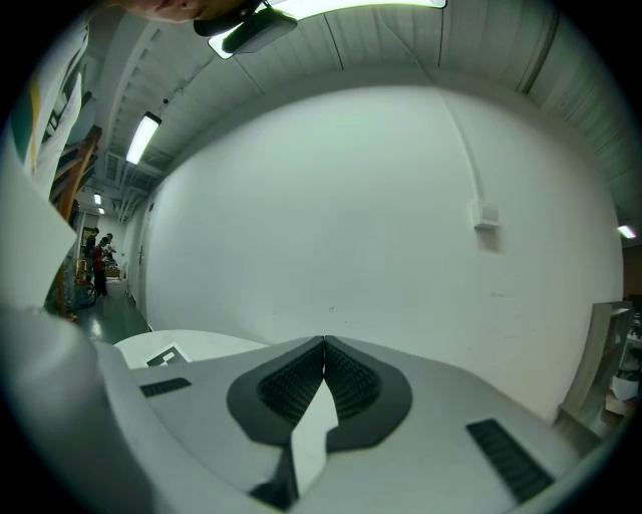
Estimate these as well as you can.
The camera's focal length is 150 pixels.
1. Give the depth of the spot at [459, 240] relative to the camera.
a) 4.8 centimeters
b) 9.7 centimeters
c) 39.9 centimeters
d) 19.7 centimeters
c) 39.9 centimeters
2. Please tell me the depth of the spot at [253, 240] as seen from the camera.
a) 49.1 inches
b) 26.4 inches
b) 26.4 inches
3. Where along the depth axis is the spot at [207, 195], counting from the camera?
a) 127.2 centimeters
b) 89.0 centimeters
b) 89.0 centimeters
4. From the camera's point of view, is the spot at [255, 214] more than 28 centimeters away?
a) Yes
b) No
a) Yes
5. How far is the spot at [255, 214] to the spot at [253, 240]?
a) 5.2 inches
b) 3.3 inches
a) 5.2 inches
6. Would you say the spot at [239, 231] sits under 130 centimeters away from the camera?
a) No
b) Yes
b) Yes
